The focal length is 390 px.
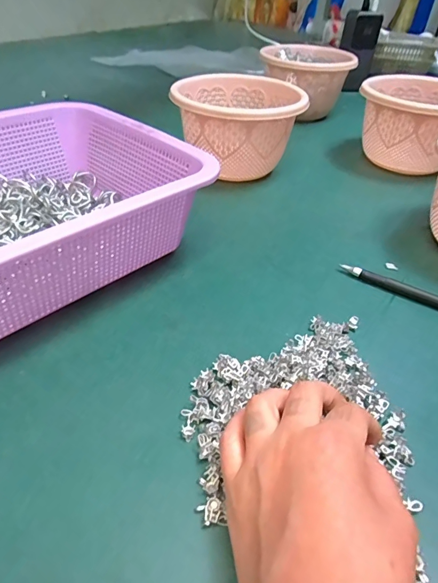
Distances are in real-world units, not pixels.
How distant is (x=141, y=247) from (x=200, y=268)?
0.056 metres

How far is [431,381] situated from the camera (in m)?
0.254

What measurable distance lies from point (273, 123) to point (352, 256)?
155 mm

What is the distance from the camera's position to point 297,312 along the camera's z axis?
29.6 centimetres

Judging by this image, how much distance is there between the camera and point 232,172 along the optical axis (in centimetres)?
43.5

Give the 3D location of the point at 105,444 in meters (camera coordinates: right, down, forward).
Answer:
(-0.061, 0.082, 0.210)

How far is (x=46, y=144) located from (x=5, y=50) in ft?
1.943

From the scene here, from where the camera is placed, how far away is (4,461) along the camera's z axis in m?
0.200

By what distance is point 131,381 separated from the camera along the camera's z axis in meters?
0.240

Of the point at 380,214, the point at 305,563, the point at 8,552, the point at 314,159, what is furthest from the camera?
the point at 314,159

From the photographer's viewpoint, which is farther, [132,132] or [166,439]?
[132,132]

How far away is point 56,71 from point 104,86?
10.9cm

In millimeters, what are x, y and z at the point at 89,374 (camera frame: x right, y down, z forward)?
(-81, 51, 242)

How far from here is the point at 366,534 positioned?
0.437ft

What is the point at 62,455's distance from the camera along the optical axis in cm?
20.4

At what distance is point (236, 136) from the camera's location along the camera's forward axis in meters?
0.400

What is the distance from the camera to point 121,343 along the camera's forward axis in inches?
10.22

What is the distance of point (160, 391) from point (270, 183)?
30.2cm

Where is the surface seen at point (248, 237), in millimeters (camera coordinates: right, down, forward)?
(27, -51, 369)

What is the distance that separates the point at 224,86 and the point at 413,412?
0.418 meters

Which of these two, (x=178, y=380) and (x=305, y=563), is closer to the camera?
(x=305, y=563)

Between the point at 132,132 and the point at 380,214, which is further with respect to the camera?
the point at 380,214

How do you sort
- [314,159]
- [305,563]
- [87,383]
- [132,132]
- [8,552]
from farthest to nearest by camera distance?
[314,159] > [132,132] > [87,383] > [8,552] > [305,563]
